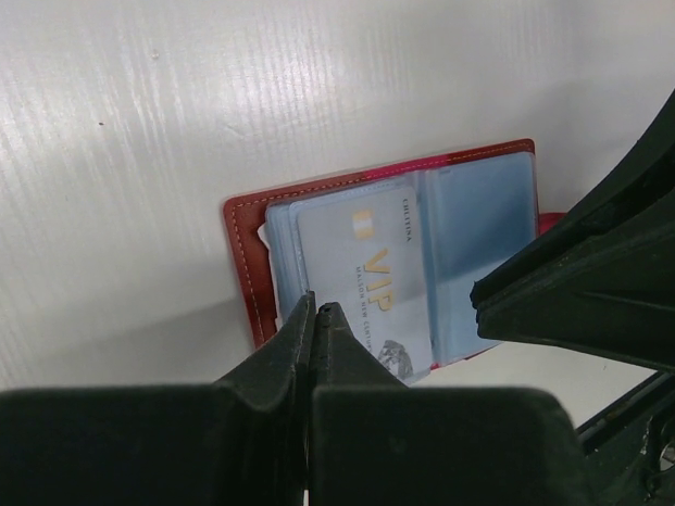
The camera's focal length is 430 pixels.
distance camera the silver-grey VIP credit card at x=361, y=275
Approx. 17.0 cm.

I want to know how far point x=150, y=242 is from the camera.
Approx. 14.3 cm.

Is point x=583, y=174 nearer than 20 cm to the camera or not? Answer yes or no.
No.

From where the camera is, is point x=457, y=113 the more distant one compared to point x=202, y=338? Answer yes or no.
Yes.

Next: point x=411, y=332 or point x=562, y=165, which is closer to the camera?
Point x=411, y=332.

How far does point x=464, y=252 lie from the point of view of this shot?
Approx. 19.5 cm.

Find the distance between point x=150, y=242 and the silver-grey VIP credit card at x=361, y=275.
Approx. 7.8 cm.

